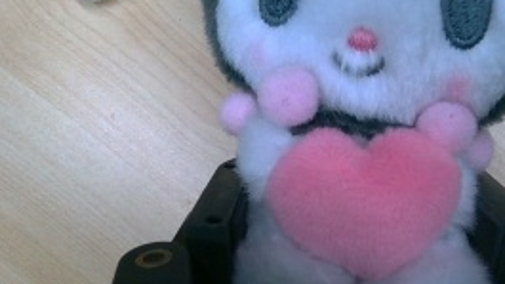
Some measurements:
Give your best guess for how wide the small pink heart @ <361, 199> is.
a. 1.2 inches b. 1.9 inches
a.
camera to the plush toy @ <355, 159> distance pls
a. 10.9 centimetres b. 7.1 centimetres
b.
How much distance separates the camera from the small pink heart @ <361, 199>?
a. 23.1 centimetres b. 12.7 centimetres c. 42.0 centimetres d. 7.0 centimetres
d.
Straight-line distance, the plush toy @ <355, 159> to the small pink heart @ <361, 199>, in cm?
0.7 centimetres
